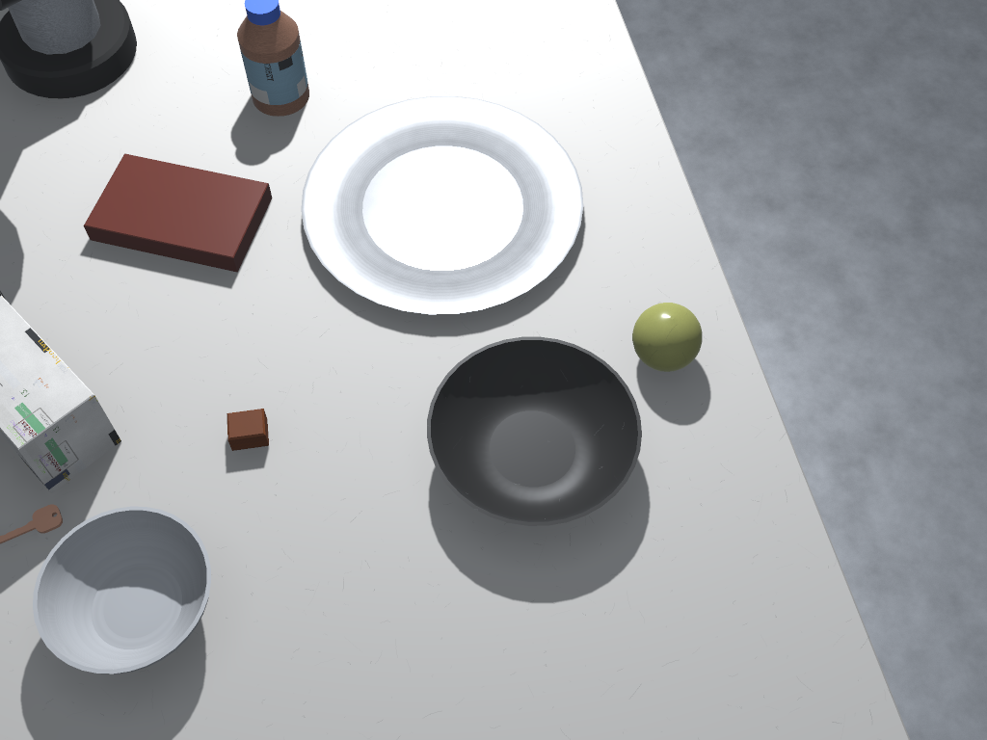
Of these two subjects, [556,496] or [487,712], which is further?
[556,496]

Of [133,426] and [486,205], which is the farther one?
[486,205]

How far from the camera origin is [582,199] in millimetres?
1019

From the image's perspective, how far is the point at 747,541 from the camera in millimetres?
864

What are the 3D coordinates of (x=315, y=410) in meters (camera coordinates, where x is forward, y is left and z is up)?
(0.920, 0.145, -0.033)

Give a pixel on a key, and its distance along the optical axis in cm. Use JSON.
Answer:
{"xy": [38, 522], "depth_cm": 86.3}

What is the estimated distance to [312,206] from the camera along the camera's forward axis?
1.014m

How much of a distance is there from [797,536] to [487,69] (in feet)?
1.813

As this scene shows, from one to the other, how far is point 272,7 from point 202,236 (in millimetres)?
214

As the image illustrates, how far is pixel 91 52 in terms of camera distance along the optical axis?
108.4 cm

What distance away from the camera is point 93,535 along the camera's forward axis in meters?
0.829

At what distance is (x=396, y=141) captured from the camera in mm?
1063

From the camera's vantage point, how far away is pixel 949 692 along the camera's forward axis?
1432mm

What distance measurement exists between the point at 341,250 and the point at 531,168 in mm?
195

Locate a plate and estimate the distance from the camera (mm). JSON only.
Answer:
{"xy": [441, 205], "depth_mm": 1028}

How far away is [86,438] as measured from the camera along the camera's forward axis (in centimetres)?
86.7

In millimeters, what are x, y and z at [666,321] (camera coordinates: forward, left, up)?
(901, -138, 39)

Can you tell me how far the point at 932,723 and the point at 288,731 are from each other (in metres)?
0.950

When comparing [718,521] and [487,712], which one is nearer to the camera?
[487,712]
